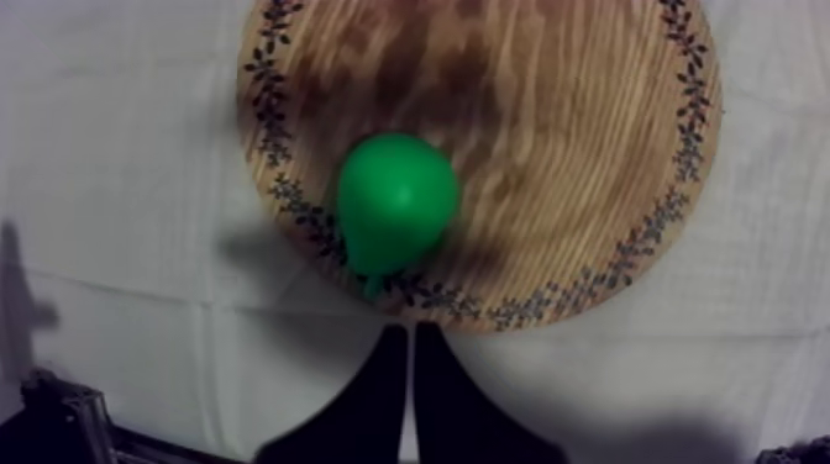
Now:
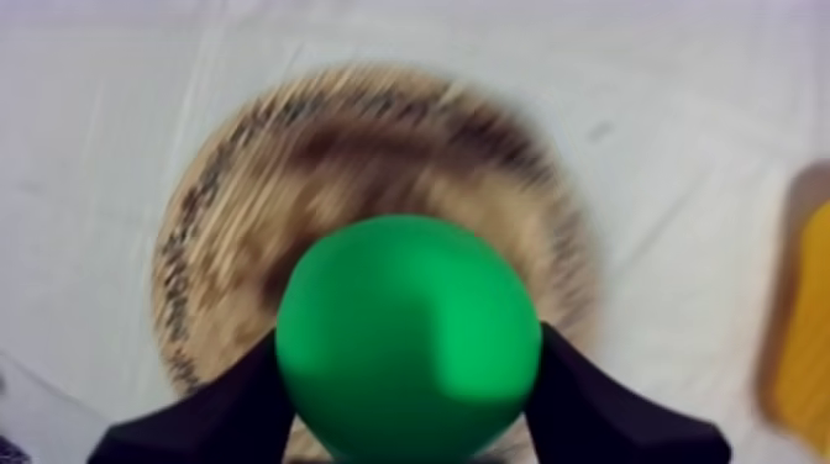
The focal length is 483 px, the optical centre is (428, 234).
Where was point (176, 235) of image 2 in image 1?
[260, 48]
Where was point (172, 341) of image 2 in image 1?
[270, 167]
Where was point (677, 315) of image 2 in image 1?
[776, 68]
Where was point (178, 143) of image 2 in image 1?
out of view
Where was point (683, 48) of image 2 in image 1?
out of view
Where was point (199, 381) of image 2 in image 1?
[308, 210]
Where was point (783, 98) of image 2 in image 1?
out of view
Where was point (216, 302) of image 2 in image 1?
[319, 110]
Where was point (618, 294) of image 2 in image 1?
[724, 46]
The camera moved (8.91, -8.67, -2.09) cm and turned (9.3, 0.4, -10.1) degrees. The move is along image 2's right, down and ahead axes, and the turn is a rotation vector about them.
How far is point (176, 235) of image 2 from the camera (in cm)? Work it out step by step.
Match in image 1: (260, 48)
Lens distortion: too large to triangulate
Depth ≈ 30.3 cm
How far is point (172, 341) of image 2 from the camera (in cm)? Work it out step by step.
Match in image 1: (270, 167)
Lens distortion: too large to triangulate
Depth ≈ 30.5 cm
